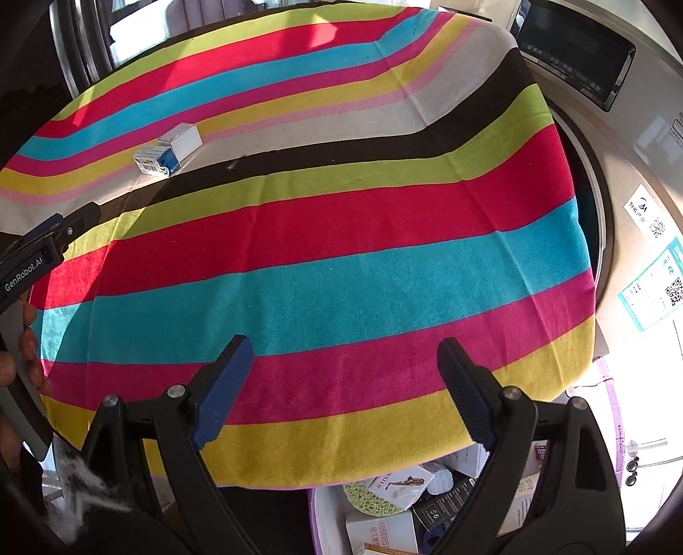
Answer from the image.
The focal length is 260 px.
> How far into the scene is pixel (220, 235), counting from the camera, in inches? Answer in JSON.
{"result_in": 7.9}
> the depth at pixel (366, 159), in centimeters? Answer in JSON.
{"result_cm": 25.3}
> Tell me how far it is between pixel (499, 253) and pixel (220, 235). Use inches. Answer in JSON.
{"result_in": 9.2}
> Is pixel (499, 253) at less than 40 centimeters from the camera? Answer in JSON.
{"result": true}
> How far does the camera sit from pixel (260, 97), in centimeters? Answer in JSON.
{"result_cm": 32.0}
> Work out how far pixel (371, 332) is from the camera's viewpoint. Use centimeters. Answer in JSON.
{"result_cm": 16.0}
